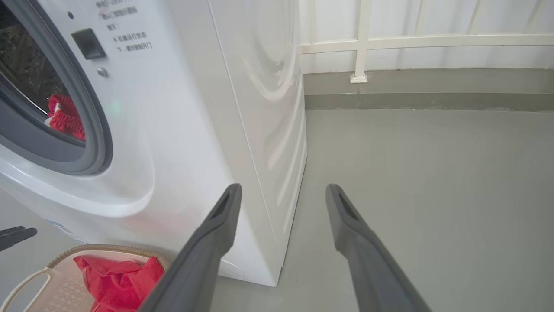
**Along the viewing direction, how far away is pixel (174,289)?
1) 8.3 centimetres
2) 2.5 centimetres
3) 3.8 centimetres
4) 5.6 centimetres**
4) 5.6 centimetres

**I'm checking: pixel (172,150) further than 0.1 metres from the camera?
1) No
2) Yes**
2) Yes

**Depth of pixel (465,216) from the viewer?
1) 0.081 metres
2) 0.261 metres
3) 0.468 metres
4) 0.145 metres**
3) 0.468 metres

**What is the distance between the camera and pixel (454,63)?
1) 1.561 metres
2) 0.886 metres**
2) 0.886 metres

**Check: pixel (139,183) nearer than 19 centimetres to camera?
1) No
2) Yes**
1) No

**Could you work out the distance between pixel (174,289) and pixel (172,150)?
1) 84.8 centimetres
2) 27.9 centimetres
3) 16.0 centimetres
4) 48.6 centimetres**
3) 16.0 centimetres

